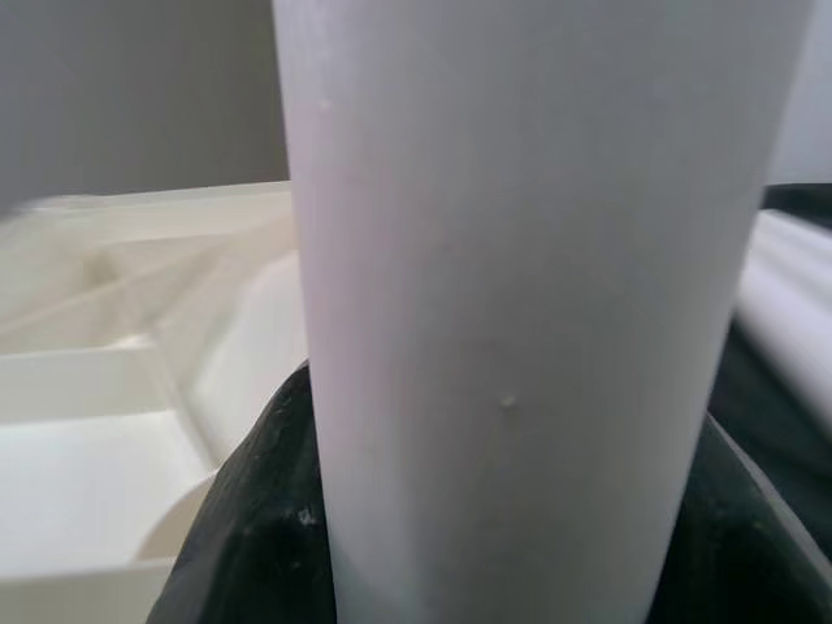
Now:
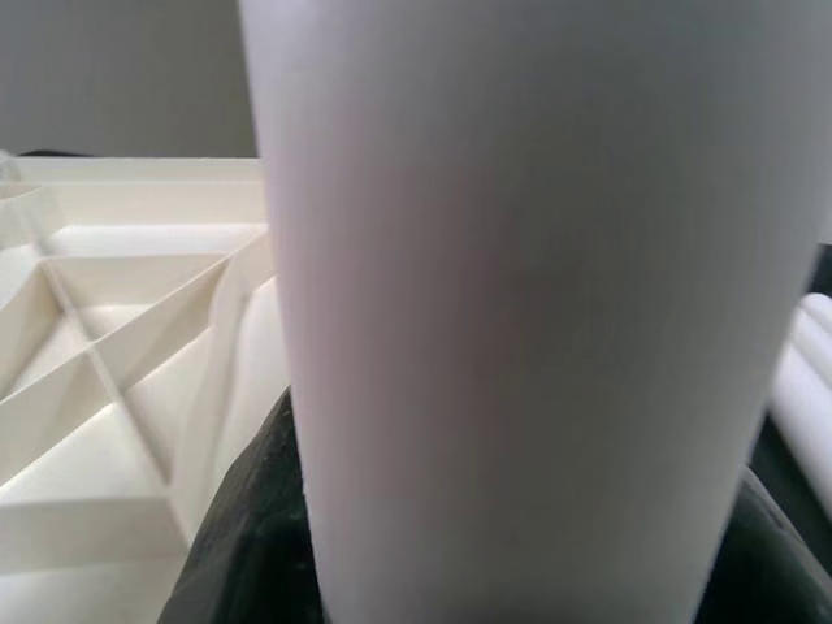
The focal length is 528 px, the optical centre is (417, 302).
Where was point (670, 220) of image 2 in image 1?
out of view
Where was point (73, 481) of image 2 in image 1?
[110, 282]
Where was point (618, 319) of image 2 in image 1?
out of view
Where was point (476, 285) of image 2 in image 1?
out of view
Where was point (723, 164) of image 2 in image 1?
out of view
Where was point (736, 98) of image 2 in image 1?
out of view
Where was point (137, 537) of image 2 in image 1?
[155, 295]
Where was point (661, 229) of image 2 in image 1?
out of view
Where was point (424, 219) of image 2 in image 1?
out of view
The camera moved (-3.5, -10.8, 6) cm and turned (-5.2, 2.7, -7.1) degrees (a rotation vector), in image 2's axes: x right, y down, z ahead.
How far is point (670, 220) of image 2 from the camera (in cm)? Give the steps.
Same point in image 1: out of view, so can't triangulate
Estimated depth ~ 4.4 cm
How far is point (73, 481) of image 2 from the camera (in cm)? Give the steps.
Same point in image 1: (110, 282)
Lens distortion: small
Corrected for the turn = (110, 282) rotated by (5.2, -2.7, 7.1) degrees = (80, 191)
Shift in y = 191 - 481 = -290 px
Pixels from centre = 191 - 302 = -111 px
Depth = (focal length * move down - pixels from centre * move ahead) / shift = (528 * (-10.8) - (-111) * 6) / (-290) = (-5702.4 - (-666)) / (-290) = -5036.4 / (-290) = 17.4 cm
